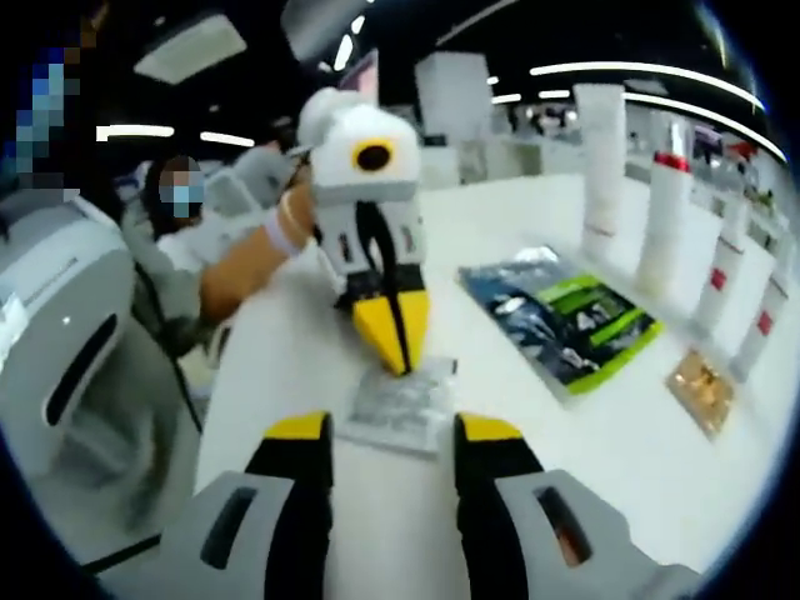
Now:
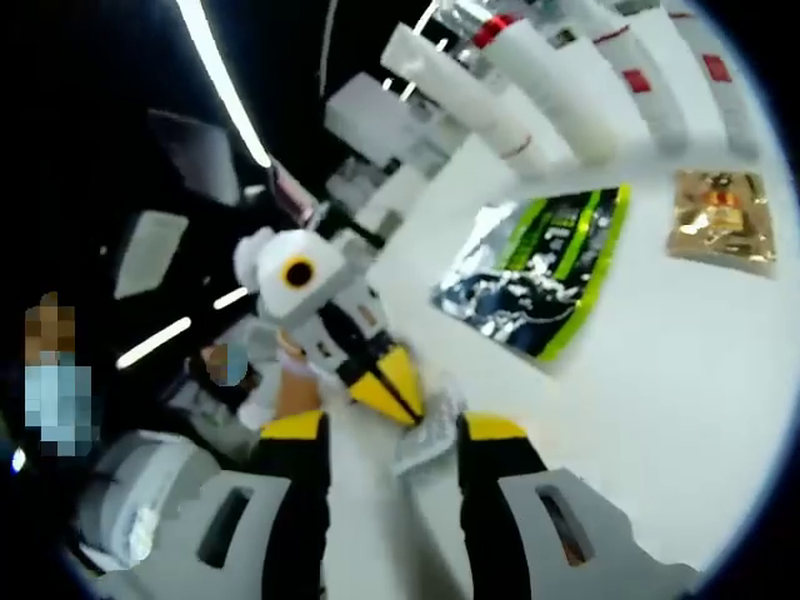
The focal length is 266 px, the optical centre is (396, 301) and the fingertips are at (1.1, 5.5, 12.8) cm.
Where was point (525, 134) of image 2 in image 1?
[617, 229]
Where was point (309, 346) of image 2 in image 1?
[329, 231]
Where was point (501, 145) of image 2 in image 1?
[598, 221]
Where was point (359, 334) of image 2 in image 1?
[391, 252]
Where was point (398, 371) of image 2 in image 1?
[415, 313]
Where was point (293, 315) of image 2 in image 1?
[334, 191]
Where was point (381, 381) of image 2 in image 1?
[394, 313]
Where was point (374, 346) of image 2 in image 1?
[402, 273]
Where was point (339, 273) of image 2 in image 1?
[409, 184]
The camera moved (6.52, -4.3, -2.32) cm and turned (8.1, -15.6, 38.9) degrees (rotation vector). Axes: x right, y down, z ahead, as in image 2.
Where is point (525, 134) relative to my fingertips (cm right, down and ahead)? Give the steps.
Same point in image 1: (617, 229)
Lens distortion: too large to triangulate
Estimated depth: about 18.1 cm
Right of the camera: about 11.4 cm
Down from the camera: about -14.8 cm
Offset = (right, down, depth) - fingertips = (11.4, -14.8, 18.1) - (1.1, 5.5, 12.8) = (10.3, -20.3, 5.3) cm
Is that point where the fingertips would close? no
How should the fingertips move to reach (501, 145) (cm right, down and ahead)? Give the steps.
Same point in image 1: (598, 221)
Lens distortion: too large to triangulate
Estimated depth: about 19.8 cm
Right of the camera: about 9.6 cm
Down from the camera: about -14.2 cm
Offset = (right, down, depth) - fingertips = (9.6, -14.2, 19.8) - (1.1, 5.5, 12.8) = (8.5, -19.7, 7.0) cm
Is that point where the fingertips would close? no
